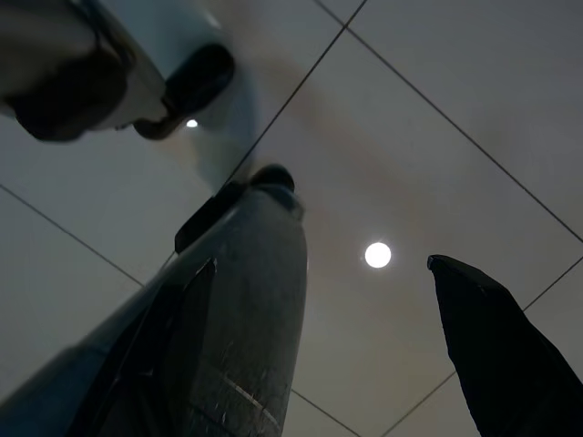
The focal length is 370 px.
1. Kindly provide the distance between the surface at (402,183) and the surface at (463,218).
Just about 13.0 centimeters.
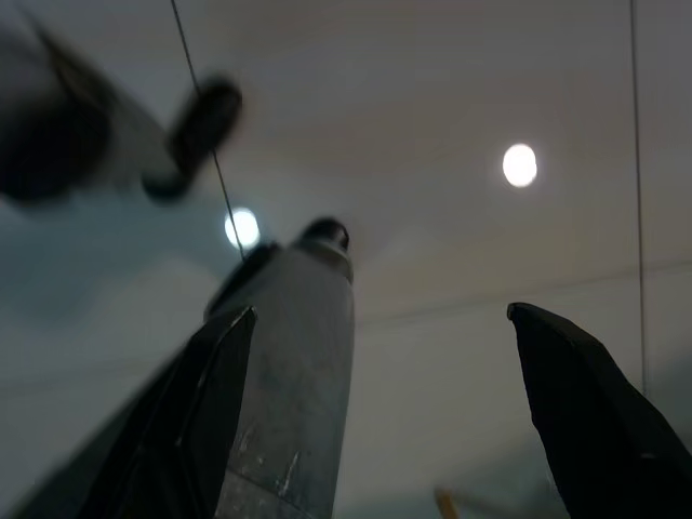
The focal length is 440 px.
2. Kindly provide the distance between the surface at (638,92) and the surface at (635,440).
Just about 74.4 centimeters.
